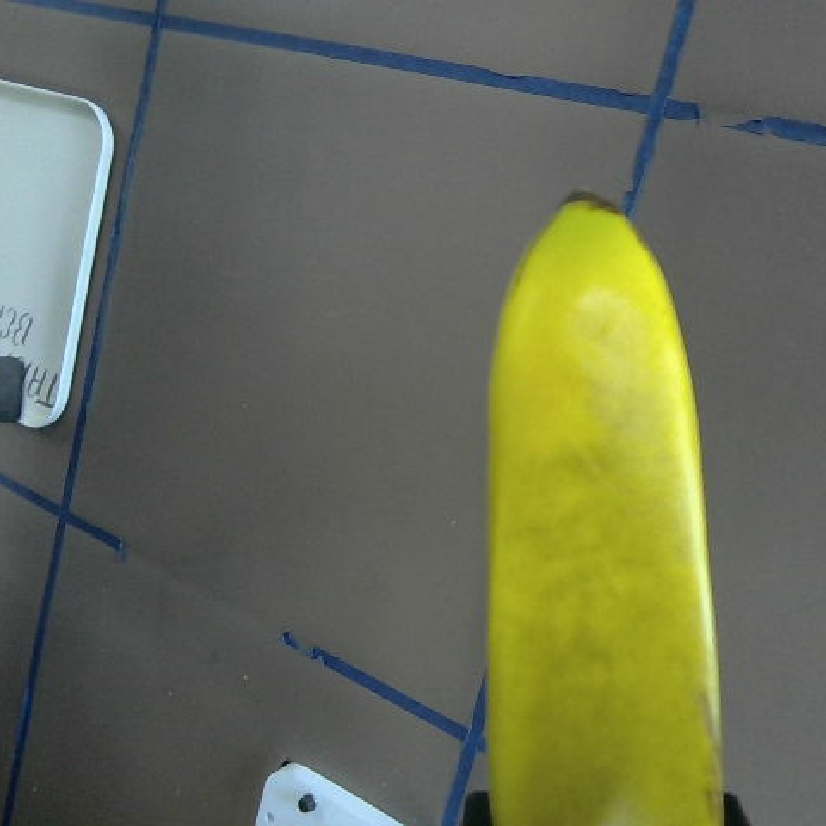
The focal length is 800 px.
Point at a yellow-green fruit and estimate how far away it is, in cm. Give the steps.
Location: (604, 735)
Edge pixels: (490, 515), (702, 508)
Size in the image = √((702 − 490)² + (515 − 508)²) = 212 px
Actual size ≈ 3.2 cm
Distance = focal length × actual size / size in the image = 800 × 3.2 / 212 = 12.1 cm
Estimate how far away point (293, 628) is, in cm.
56.0
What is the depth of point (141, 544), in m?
0.620
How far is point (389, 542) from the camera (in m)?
0.525
